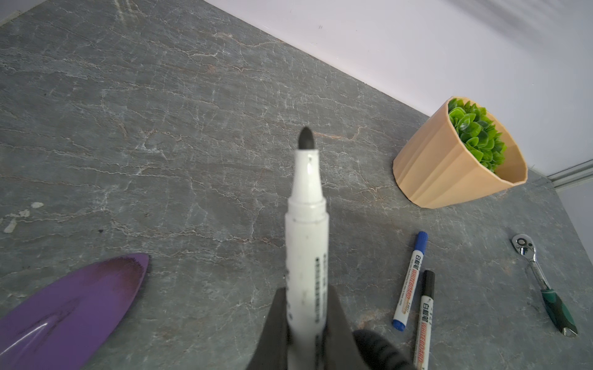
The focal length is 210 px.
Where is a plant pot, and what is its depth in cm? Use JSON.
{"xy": [441, 176], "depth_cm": 28.1}
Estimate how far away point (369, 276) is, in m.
0.270
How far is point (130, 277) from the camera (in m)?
0.181
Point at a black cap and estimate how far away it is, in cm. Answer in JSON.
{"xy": [429, 275], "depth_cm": 28.9}
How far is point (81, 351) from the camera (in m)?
0.144
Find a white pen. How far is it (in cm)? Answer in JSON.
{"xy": [307, 217], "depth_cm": 6.0}
